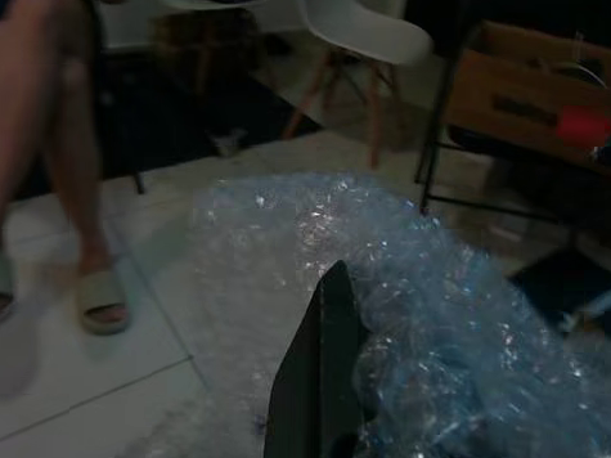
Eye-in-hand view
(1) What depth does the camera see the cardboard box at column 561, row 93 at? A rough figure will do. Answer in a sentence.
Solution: The estimated depth of the cardboard box at column 561, row 93 from the camera is 40 inches.
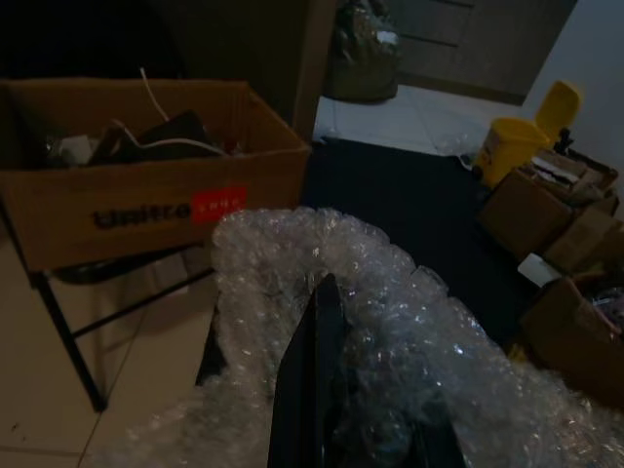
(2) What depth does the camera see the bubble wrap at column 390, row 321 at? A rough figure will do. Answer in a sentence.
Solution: The estimated depth of the bubble wrap at column 390, row 321 from the camera is 4 inches.
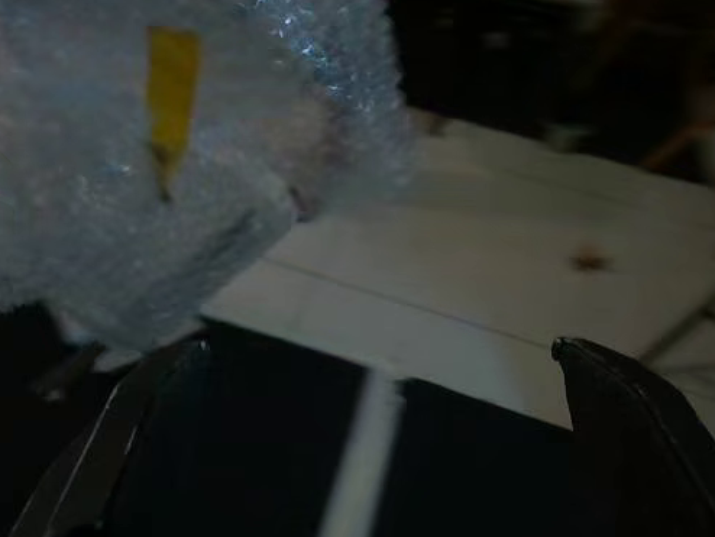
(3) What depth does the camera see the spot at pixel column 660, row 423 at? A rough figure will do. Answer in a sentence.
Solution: The estimated depth of the spot at pixel column 660, row 423 from the camera is 3 inches.
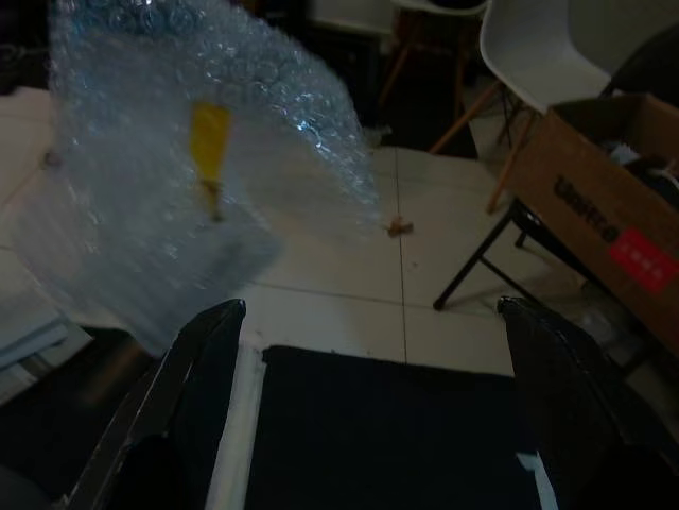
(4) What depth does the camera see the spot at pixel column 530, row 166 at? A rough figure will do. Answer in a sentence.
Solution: The estimated depth of the spot at pixel column 530, row 166 from the camera is 33 inches.
